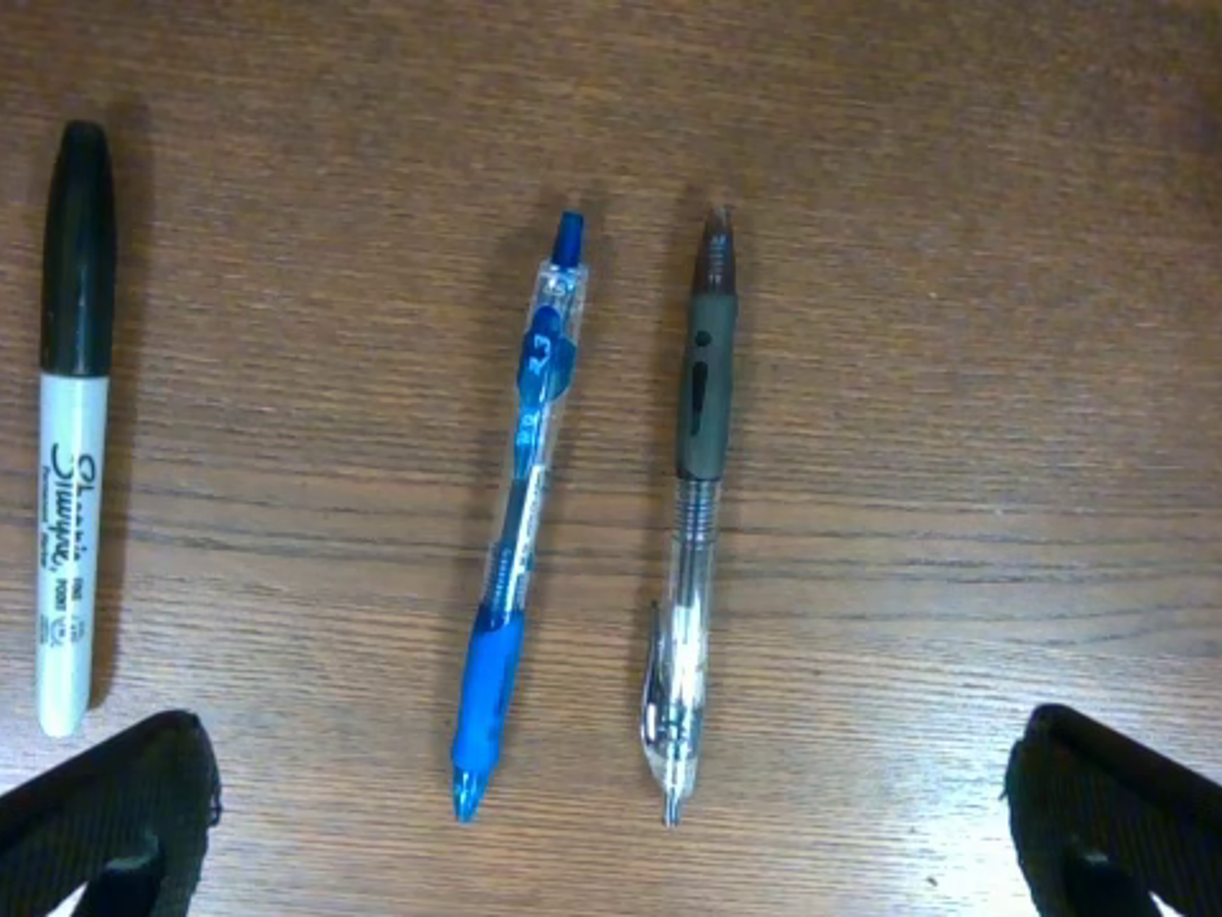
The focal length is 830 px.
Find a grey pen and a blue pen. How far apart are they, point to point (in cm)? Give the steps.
Grey pen: pixel (688, 520), depth ≈ 18.5 cm
Blue pen: pixel (515, 520), depth ≈ 18.2 cm
Gap across the image ≈ 3.8 cm
Depth gap = 18.5 − 18.2 = 0.3 cm
Distance = √(gap across the image² + depth gap²) = √(3.8² + 0.3²) = 3.8 cm
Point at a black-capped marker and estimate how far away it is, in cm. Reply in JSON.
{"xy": [70, 436], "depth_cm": 17.3}
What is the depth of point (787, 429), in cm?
18.9
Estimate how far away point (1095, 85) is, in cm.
17.6
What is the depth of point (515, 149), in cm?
17.5
